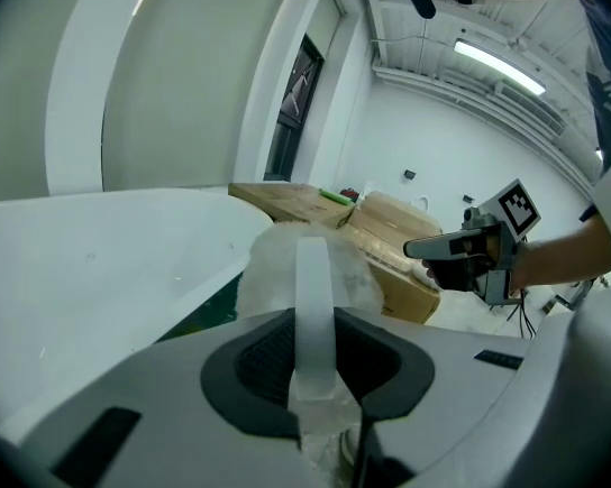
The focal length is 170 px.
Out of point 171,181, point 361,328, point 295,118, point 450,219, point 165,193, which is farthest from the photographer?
point 450,219

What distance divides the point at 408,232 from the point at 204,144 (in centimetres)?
125.8

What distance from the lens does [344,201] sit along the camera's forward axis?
992mm

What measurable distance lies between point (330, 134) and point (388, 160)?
138.5 centimetres

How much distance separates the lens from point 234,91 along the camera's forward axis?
708 mm

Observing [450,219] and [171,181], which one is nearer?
[171,181]

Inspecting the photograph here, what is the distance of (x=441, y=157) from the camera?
6.928 feet

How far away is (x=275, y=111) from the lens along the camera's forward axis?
853 mm

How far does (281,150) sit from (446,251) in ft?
5.929

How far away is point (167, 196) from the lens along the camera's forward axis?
52.9 centimetres

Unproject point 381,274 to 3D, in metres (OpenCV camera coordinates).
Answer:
(0.291, 0.121, 0.621)

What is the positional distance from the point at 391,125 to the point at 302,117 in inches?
69.54

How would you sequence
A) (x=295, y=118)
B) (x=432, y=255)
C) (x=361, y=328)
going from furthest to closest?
(x=295, y=118), (x=432, y=255), (x=361, y=328)

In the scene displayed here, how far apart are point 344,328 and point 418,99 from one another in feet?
11.523

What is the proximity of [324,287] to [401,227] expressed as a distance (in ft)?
3.219

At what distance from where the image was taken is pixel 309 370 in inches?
3.55

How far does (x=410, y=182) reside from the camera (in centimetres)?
246.6

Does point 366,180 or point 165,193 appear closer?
point 165,193

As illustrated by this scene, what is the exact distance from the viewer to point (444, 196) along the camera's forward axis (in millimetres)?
2318

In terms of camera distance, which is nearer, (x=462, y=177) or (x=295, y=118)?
(x=295, y=118)

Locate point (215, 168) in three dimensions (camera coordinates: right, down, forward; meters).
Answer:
(-0.557, -0.451, 0.908)

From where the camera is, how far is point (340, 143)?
201.9cm

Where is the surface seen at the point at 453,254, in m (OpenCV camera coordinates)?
(0.196, 0.018, 0.184)
